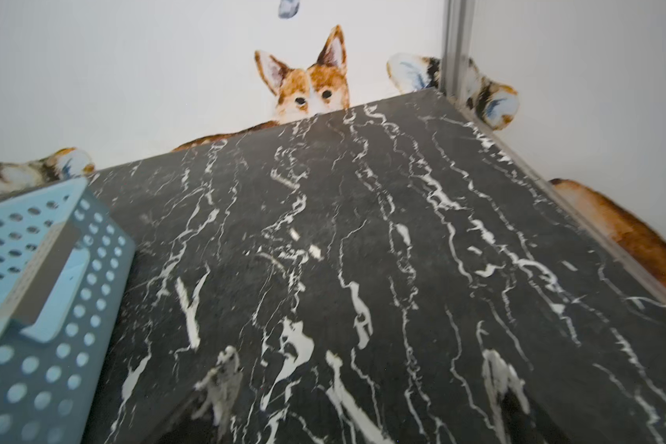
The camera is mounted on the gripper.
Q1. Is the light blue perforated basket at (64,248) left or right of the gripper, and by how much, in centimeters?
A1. Just about 21.7 centimeters to the left.

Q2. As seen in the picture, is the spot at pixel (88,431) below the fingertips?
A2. Yes.

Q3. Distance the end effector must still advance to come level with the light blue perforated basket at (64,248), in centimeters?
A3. Close to 9.5 centimeters.

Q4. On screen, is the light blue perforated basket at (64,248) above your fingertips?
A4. Yes.

